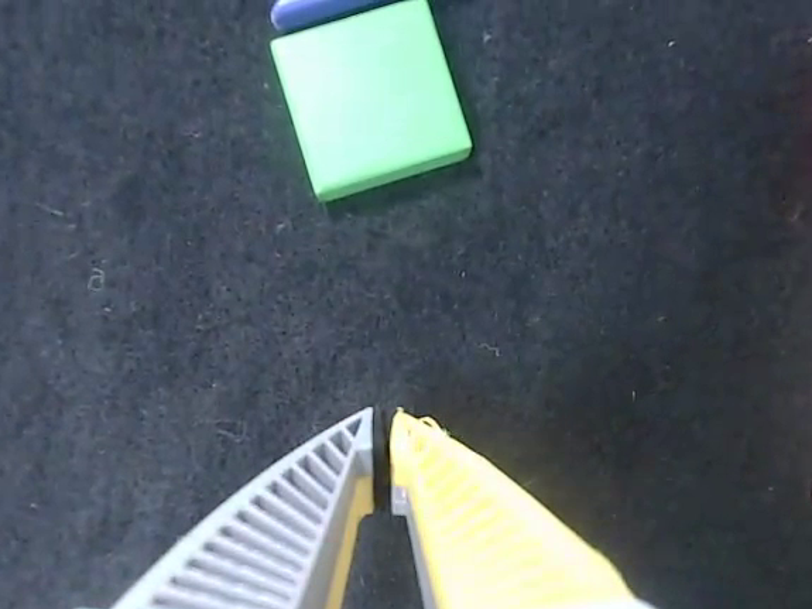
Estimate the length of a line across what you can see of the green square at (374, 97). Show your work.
Physical size ≈ 3.9 cm
Edge pixels: (292, 123), (450, 74)
Apparent size = √((450 − 292)² + (123 − 74)²) = 165 px
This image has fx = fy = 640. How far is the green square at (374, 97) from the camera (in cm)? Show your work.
Depth = focal length × physical size / apparent size = 640 × 3.9 / 165 = 15.1 cm
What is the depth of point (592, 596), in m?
0.09
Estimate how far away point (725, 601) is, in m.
0.15
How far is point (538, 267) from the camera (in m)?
0.16
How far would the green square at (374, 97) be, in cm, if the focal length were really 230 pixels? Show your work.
Depth = focal length × physical size / apparent size = 230 × 3.9 / 165 = 5.4 cm
